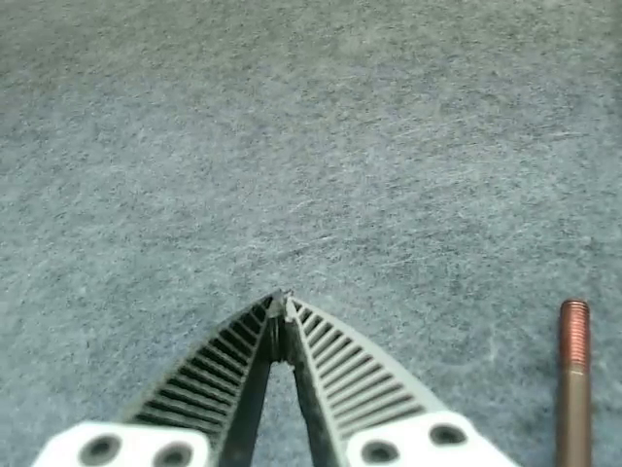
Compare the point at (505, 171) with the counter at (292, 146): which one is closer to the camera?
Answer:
the point at (505, 171)
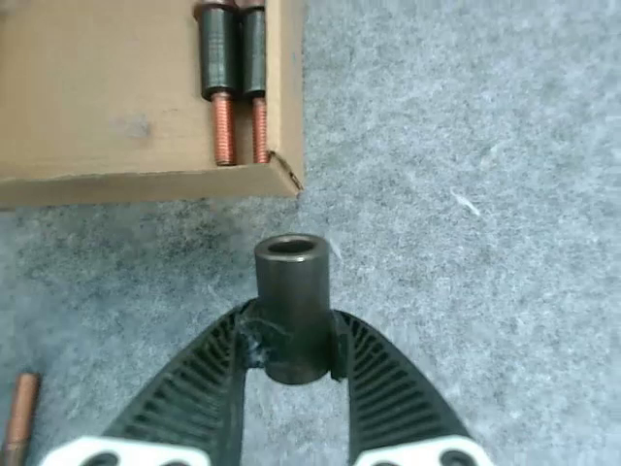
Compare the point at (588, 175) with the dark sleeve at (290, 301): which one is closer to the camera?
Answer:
the dark sleeve at (290, 301)
